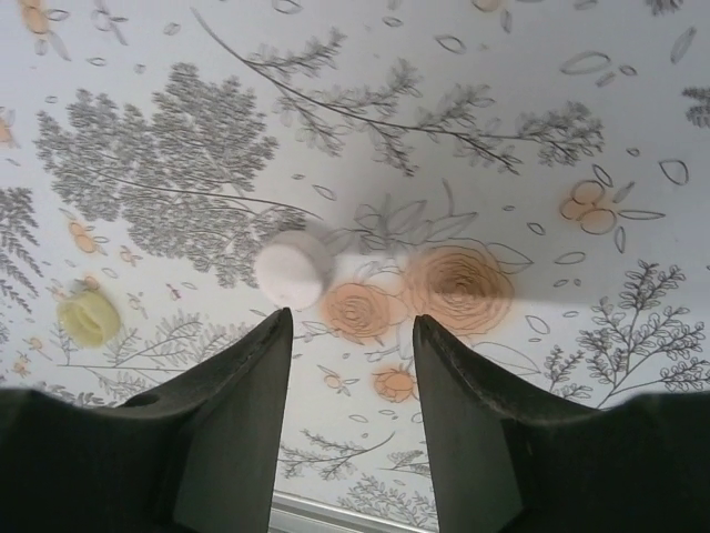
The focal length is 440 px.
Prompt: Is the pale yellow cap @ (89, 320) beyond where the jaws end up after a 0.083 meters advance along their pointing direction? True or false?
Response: False

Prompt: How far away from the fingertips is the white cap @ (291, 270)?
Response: 0.032 meters

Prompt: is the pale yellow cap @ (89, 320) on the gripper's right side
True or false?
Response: False

